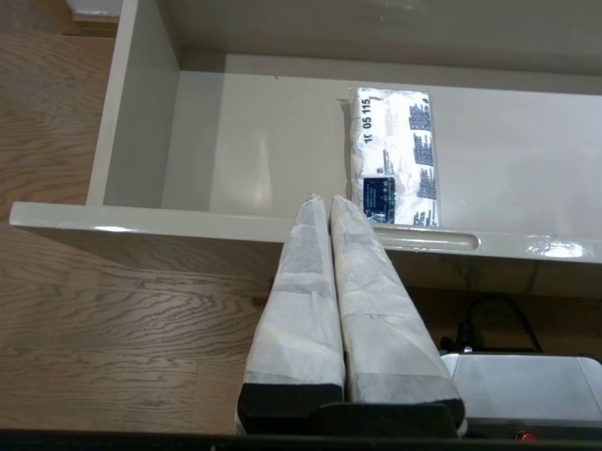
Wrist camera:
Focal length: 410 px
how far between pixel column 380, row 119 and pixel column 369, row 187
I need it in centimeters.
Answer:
Straight line: 8.9cm.
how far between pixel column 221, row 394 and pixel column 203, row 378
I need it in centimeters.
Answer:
Straight line: 5.0cm.
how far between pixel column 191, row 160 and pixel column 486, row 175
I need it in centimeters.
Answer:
Straight line: 38.2cm.
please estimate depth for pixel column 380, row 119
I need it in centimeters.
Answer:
About 50.6cm from the camera.
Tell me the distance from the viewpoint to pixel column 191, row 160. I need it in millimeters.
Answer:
I'd say 526mm.
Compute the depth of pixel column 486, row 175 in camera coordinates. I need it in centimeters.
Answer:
Maybe 53.2cm.
